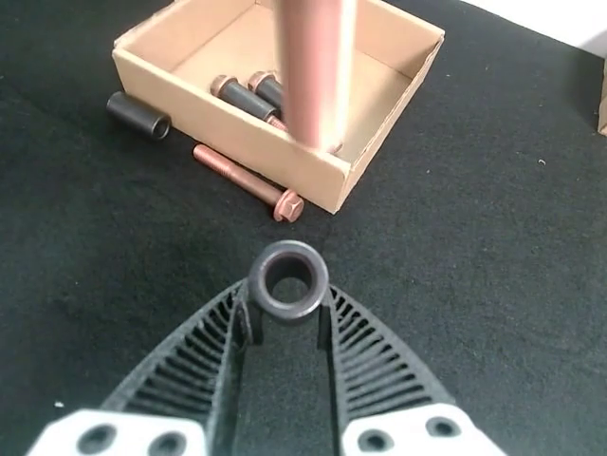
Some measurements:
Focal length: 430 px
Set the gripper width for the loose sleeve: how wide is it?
1.6 cm

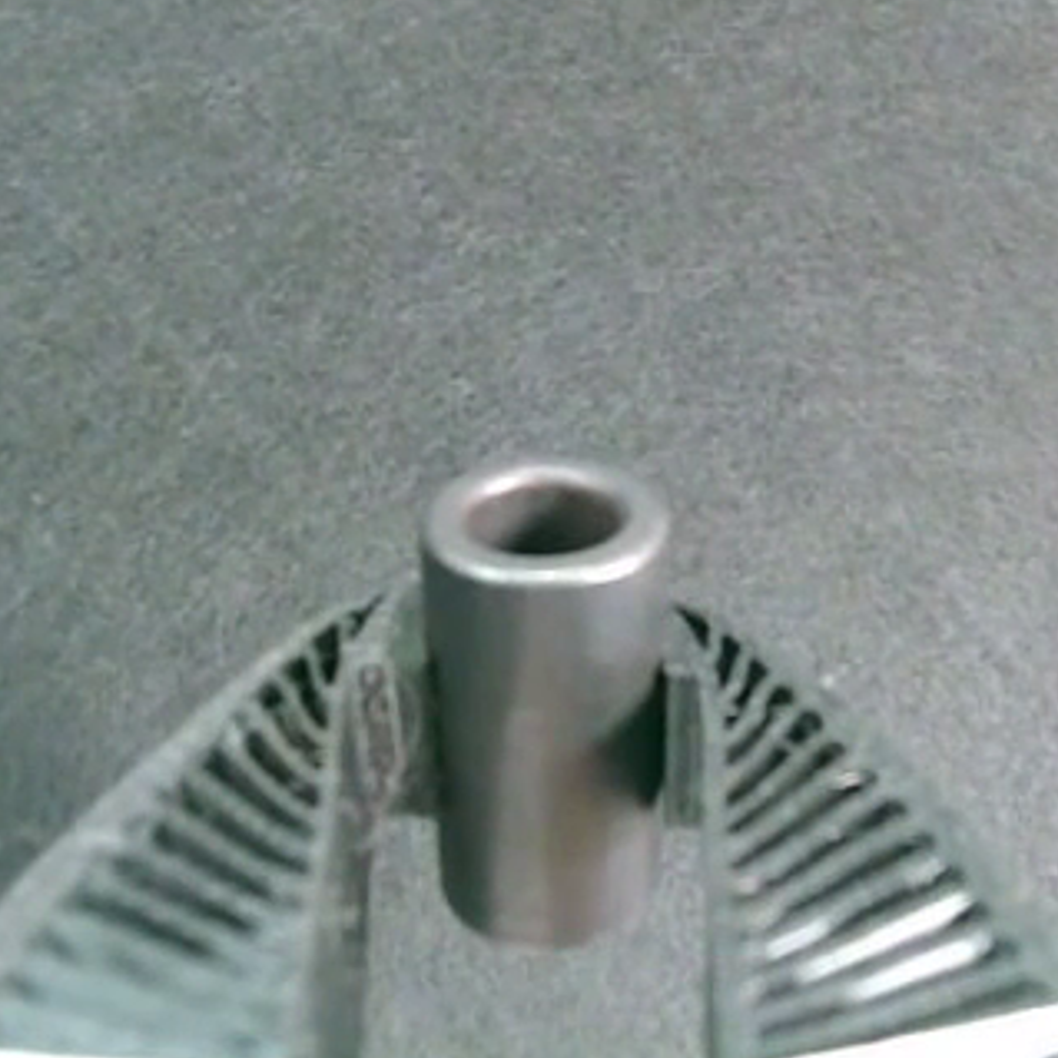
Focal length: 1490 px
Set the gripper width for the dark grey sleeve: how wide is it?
1.8 cm

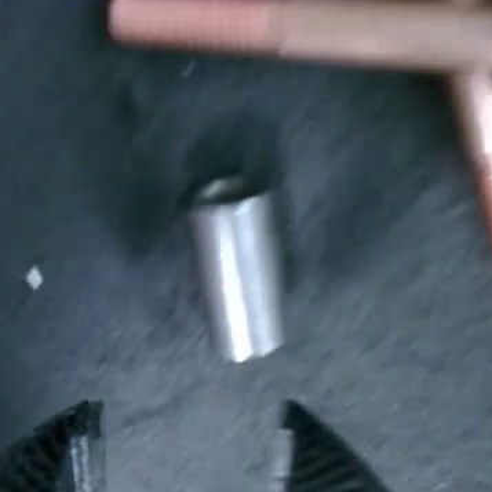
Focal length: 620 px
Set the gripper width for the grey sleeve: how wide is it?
1.7 cm

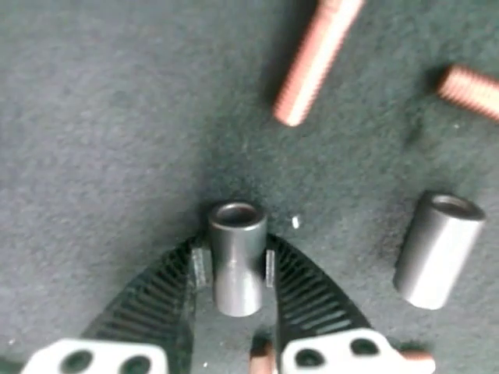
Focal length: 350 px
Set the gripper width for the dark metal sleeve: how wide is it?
1.7 cm

